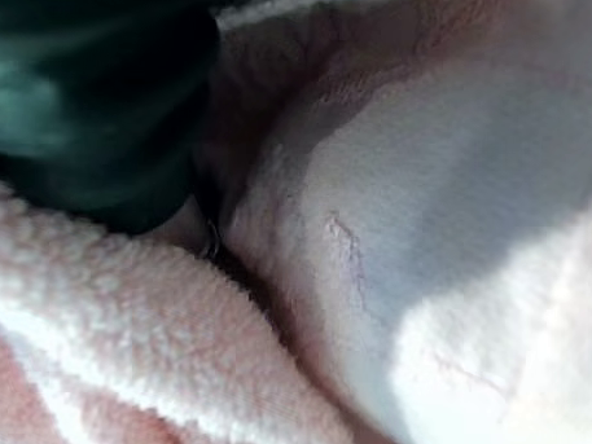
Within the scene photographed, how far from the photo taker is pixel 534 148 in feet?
0.275

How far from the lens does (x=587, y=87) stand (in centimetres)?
8.3

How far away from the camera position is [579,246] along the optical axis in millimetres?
82

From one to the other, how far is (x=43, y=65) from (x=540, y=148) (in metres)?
0.092

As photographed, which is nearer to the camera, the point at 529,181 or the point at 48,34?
the point at 48,34

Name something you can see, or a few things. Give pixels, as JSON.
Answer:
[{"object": "cloth", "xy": [428, 220]}]

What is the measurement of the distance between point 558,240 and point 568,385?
0.028m

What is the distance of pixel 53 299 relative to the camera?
76 mm

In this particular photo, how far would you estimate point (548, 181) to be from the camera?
8.3 centimetres

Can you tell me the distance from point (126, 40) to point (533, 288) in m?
0.088

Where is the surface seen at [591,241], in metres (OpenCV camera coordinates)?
(0.056, 0.004, 0.081)

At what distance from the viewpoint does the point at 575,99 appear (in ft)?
0.274

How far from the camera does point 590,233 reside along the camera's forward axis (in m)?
0.081

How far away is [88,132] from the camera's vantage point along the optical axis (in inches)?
2.84

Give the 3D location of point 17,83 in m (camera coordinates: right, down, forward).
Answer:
(-0.046, -0.023, 0.065)
